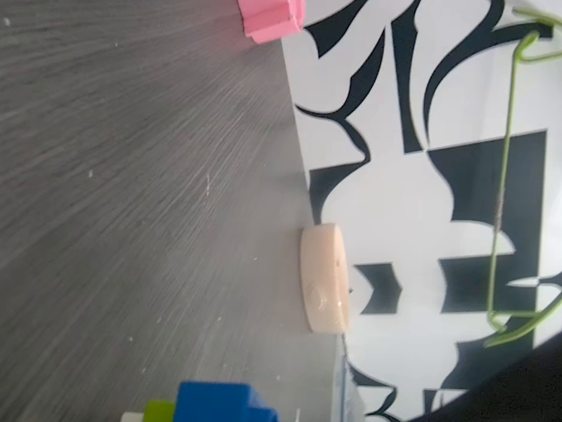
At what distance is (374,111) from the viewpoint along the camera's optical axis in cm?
59.0

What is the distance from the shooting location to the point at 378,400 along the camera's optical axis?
80.0 centimetres

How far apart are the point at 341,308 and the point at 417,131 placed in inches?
10.35

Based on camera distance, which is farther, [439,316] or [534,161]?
[439,316]

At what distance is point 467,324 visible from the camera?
70.2 centimetres

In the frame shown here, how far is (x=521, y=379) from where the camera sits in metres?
0.131

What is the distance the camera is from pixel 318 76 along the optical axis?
58.2 centimetres

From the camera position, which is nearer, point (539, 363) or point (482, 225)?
point (539, 363)

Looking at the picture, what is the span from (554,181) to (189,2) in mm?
541

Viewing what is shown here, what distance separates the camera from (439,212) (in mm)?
633

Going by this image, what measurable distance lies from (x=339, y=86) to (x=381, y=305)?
0.345 metres

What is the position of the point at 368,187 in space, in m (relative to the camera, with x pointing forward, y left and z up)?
(0.633, -0.120, 0.030)

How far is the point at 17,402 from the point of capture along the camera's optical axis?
0.086m

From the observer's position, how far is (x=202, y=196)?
216 mm

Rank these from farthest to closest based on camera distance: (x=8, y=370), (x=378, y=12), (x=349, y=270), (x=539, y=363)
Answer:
1. (x=349, y=270)
2. (x=378, y=12)
3. (x=539, y=363)
4. (x=8, y=370)

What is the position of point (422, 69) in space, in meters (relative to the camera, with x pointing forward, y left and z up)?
(0.564, -0.169, 0.165)

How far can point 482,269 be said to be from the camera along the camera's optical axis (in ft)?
2.160

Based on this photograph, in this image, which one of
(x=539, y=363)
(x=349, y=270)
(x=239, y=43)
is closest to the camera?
(x=539, y=363)

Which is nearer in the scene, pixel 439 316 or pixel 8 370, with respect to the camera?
pixel 8 370

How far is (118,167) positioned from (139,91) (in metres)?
0.038

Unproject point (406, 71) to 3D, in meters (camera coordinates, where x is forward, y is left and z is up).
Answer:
(0.567, -0.151, 0.165)

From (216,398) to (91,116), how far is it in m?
0.098

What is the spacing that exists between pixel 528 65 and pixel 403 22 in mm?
150
